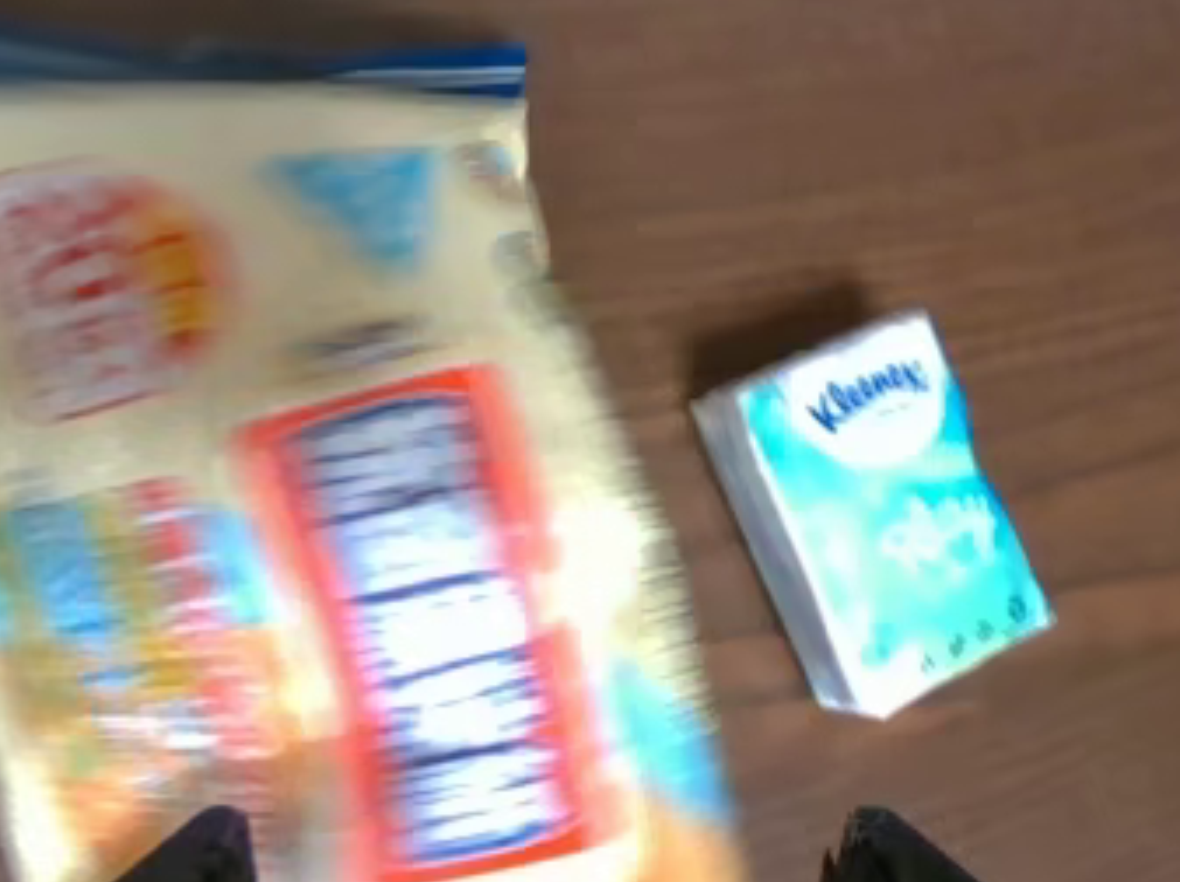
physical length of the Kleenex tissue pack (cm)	7
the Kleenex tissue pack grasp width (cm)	5
